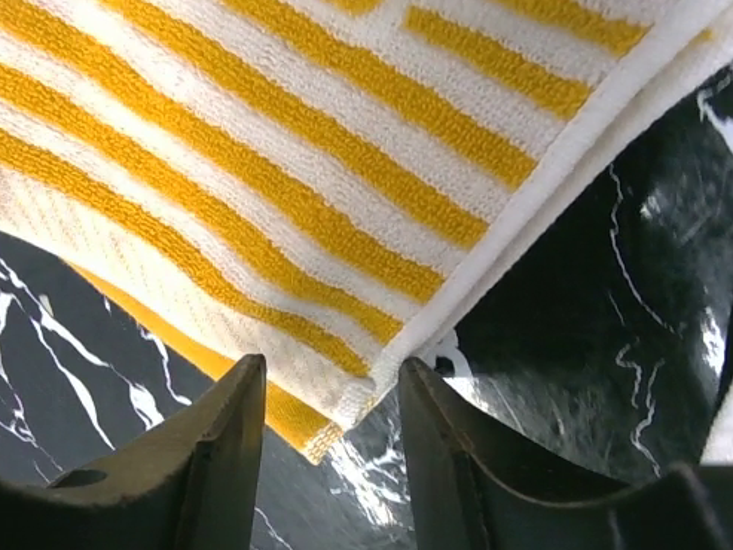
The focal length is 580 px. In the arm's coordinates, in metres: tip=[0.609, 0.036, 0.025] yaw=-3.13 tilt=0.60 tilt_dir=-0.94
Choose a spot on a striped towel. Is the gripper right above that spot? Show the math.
Striped towel: pixel (293, 140)
Spot straight below the gripper: (336, 363)
Offset right in the image ≈ -0.007 m
Offset up in the image ≈ 0.057 m
Image right, in the arm's axes = (cos(yaw), sin(yaw)) = (cos(-3.13), sin(-3.13)) = (-1.000, -0.012)
Image up, in the arm's axes = (-sin(yaw), cos(yaw)) = (0.012, -1.000)
Move = offset right × image right + offset up × image up = -0.007 × (-1.000, -0.012) + 0.057 × (0.012, -1.000) = (0.008, -0.057) m
Goal = tip + move = (0.609, 0.036) + (0.008, -0.057) = (0.617, -0.021) m
Length of the move = √(0.008² + (-0.057)²) = 0.058 m
Lined up (within 0.02 m)? 0.058 ≥ 0.02, so no
